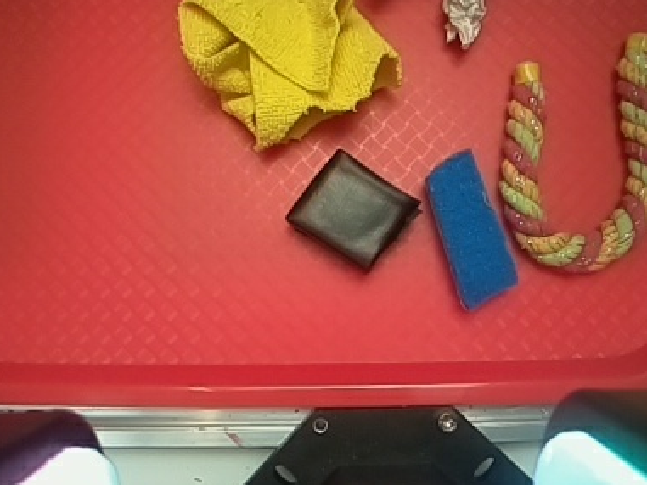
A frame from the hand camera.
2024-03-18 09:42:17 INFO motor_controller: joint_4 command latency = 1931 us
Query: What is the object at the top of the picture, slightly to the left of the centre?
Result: It is a crumpled yellow cloth.
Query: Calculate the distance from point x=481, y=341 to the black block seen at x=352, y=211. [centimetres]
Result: Approx. 9 centimeters.
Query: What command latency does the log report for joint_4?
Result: The log reports a command latency of 1931 us for joint_4.
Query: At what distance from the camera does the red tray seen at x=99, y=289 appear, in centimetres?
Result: Approx. 29 centimeters.
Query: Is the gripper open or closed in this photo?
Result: It is open.
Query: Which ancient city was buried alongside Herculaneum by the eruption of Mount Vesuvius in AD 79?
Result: The city of Pompeii was buried alongside Herculaneum.
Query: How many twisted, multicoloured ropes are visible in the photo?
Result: One rope.
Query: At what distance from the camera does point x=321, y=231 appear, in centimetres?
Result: Approx. 27 centimeters.
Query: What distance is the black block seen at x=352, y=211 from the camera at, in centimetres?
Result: Approx. 27 centimeters.
